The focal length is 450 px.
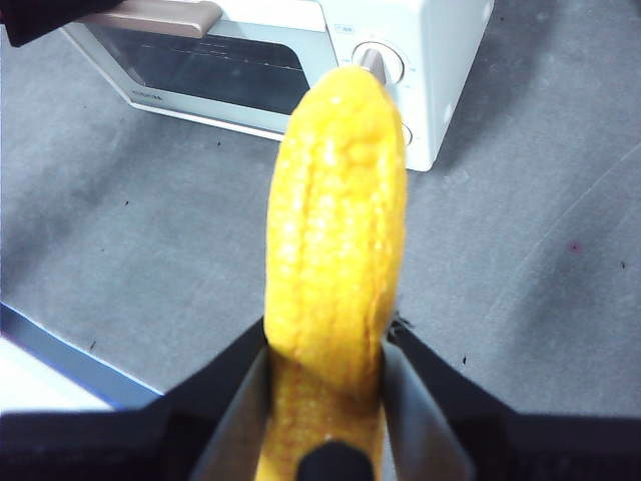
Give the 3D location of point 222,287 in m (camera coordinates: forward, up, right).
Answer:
(0.444, -0.047, -0.104)

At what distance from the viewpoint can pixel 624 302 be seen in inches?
13.90

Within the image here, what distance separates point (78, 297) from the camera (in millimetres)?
479

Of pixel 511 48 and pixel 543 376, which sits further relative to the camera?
pixel 511 48

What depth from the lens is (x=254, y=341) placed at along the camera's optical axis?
10.9 centimetres

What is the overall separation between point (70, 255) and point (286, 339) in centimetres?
48.5

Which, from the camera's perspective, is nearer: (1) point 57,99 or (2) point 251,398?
(2) point 251,398

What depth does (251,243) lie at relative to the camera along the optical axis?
457mm

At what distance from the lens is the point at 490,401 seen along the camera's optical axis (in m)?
0.084

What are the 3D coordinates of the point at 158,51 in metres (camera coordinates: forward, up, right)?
(0.514, 0.212, -0.192)

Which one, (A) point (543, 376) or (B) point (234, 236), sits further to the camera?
(B) point (234, 236)

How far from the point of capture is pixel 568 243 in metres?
0.382

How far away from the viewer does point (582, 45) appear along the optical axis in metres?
0.460

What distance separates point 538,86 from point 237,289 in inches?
14.11

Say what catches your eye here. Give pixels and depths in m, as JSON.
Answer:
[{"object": "grey worktop", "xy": [520, 282], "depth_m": 0.378}]

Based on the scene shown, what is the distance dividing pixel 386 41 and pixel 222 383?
257 mm

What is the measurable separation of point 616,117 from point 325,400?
1.430ft

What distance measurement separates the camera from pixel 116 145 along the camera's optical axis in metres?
0.560
